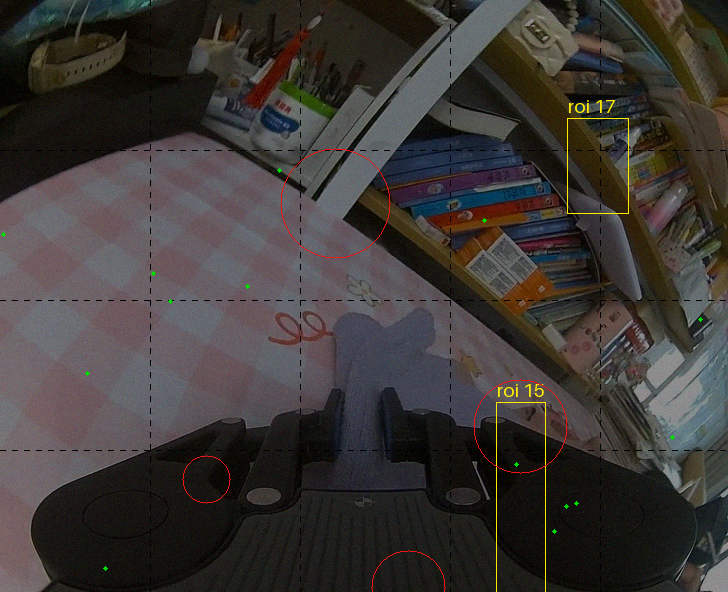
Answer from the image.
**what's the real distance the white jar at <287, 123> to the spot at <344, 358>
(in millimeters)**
342mm or so.

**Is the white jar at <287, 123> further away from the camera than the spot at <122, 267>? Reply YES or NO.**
YES

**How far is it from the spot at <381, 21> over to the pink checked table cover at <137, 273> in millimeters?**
I get 590mm.

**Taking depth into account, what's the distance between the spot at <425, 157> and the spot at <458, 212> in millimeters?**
That's roughly 100mm.

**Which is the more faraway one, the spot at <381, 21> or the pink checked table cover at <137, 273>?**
The spot at <381, 21>, I'd say.

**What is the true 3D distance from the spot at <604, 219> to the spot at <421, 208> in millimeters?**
Close to 286mm.

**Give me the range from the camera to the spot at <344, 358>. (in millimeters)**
It's roughly 199mm from the lens.

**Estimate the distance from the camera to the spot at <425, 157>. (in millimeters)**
Its depth is about 447mm.

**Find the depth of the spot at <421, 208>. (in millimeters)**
It's about 484mm away.

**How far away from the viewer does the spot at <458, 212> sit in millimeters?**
490mm from the camera.

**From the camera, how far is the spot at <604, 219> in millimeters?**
Somewhere near 404mm.

